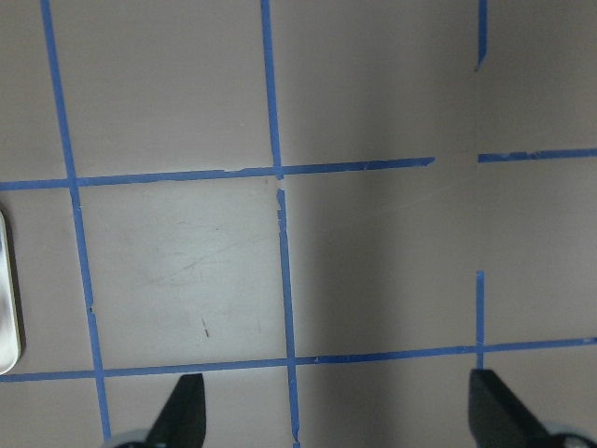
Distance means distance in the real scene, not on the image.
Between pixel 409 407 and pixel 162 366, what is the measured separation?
1.053ft

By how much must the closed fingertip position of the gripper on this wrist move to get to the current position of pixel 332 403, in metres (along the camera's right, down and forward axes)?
(0.028, 0.173, 0.400)

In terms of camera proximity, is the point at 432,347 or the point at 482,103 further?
the point at 432,347

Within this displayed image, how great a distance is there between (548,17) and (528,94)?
3.44 inches

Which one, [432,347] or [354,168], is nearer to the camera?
[354,168]

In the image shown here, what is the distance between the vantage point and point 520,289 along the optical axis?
1.781 ft

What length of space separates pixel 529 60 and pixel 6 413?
2.537ft

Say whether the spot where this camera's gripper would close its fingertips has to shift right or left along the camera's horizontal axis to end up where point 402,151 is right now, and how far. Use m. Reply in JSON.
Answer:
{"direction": "right", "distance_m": 0.107}

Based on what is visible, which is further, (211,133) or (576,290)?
(576,290)

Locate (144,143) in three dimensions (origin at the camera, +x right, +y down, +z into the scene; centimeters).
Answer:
(-18.2, -9.5, 50.0)

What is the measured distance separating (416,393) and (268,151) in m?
0.362

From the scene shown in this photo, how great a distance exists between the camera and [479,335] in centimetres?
55.1

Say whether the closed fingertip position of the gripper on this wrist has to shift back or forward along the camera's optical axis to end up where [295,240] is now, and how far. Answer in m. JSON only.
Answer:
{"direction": "forward", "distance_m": 0.364}

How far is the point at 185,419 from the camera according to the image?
12.3 centimetres

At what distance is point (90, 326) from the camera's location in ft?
1.752

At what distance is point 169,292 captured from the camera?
53.0 centimetres

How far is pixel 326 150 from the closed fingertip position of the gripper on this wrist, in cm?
37.7

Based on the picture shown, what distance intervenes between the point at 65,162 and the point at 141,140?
0.092 meters

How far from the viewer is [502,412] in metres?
0.120

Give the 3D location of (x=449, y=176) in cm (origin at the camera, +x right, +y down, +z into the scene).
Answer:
(17.7, -5.8, 51.7)

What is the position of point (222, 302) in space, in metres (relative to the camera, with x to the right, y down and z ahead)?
(-0.097, 0.095, 0.534)

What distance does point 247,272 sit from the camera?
20.83 inches

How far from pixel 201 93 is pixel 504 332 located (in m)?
0.474

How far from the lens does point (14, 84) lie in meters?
0.485

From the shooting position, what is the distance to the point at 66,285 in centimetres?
52.5
